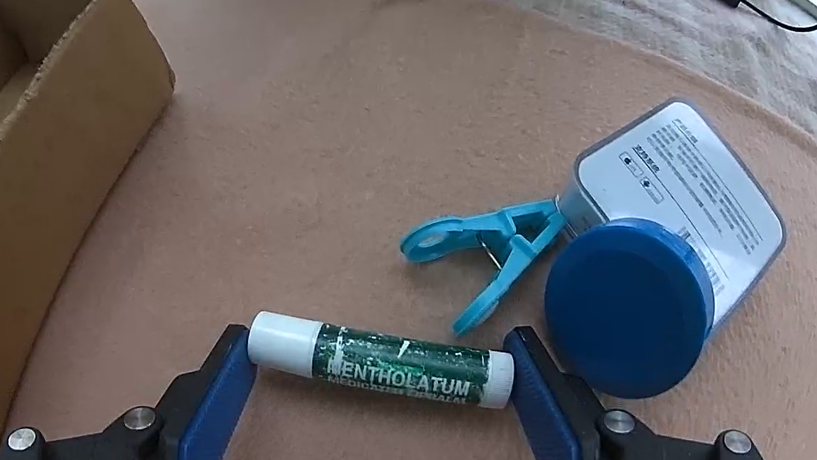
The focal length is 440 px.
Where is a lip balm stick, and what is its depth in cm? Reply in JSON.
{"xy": [353, 357], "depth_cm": 10.6}
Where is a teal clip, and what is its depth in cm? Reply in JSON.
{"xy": [515, 235], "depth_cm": 12.5}
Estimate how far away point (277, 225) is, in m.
0.147
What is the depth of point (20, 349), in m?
0.120
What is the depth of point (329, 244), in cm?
14.2
